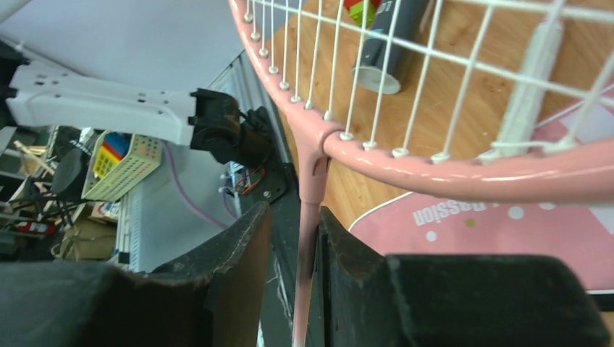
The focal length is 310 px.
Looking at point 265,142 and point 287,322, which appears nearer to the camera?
point 287,322

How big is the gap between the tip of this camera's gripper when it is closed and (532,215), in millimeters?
235

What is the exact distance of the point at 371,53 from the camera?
371 mm

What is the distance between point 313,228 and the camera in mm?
124

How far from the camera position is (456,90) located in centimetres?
35.9

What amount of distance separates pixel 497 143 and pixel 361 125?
0.181m

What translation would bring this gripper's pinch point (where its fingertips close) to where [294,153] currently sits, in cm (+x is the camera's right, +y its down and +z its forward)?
(-0.9, -4.7, 35.2)

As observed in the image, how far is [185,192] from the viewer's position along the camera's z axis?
0.673 meters

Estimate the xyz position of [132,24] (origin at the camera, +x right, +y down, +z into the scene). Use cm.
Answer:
(-34.0, -29.1, 60.8)

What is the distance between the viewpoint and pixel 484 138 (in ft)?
1.060

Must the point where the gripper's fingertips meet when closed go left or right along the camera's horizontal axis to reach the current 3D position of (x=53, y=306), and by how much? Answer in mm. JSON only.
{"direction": "left", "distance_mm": 20}

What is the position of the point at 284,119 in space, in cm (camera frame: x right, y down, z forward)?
(-3.3, -9.1, 54.3)

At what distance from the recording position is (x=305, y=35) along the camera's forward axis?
58.4cm

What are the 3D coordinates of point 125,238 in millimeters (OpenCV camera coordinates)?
(-456, 172, 789)

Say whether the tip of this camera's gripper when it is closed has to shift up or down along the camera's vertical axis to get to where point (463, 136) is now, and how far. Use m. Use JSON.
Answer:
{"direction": "up", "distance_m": 0.057}

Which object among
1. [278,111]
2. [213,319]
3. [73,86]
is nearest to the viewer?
[213,319]

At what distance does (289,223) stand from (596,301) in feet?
1.079

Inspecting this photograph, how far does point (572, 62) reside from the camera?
0.294 meters

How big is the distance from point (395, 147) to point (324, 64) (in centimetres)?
21.8

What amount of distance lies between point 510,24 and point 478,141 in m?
0.142

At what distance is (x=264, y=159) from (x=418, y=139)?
0.811 feet

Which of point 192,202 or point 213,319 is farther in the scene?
point 192,202

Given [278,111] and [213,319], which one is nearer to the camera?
[213,319]

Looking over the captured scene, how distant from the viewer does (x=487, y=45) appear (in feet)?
1.155

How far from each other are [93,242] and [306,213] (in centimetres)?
289.8

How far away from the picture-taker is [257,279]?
11.1 centimetres

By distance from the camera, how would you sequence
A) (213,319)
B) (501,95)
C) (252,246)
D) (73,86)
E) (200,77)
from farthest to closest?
(200,77)
(73,86)
(501,95)
(252,246)
(213,319)
